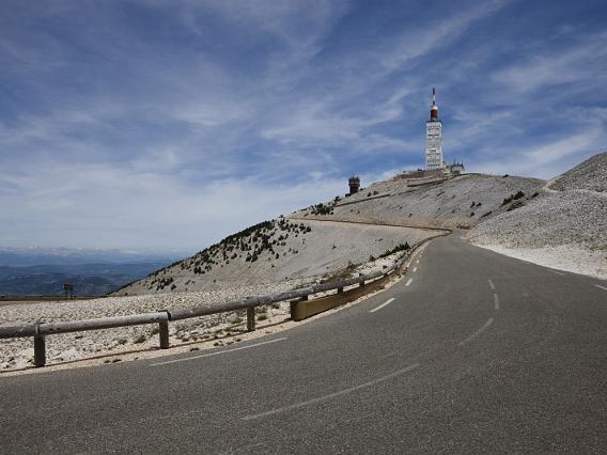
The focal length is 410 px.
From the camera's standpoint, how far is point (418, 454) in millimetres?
4447

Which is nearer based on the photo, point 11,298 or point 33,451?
point 33,451

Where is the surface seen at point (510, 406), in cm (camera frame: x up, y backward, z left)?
(-244, -565, -281)

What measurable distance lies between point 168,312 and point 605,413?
28.3ft

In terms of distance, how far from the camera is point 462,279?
18692mm

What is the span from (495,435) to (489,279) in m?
15.1

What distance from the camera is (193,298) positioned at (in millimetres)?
26763

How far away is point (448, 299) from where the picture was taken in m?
13.9

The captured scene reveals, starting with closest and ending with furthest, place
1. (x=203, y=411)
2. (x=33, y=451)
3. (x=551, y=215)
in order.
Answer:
1. (x=33, y=451)
2. (x=203, y=411)
3. (x=551, y=215)

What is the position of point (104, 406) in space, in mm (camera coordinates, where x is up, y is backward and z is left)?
(-2576, -5769, 2867)

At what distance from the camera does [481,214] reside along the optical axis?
2523 inches

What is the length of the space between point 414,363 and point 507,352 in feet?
6.69

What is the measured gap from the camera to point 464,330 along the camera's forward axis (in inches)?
384

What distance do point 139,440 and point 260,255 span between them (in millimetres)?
53655

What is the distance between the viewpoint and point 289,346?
357 inches

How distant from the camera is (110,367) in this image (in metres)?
7.93

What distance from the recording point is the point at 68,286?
47.4m

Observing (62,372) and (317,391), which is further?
(62,372)

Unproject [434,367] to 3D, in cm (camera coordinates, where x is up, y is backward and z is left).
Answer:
(-245, -718, -228)

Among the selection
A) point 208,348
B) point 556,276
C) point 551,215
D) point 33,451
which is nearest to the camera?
point 33,451

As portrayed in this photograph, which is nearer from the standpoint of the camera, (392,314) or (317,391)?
(317,391)

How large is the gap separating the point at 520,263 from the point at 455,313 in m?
17.4

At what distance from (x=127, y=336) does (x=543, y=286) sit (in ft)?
57.3
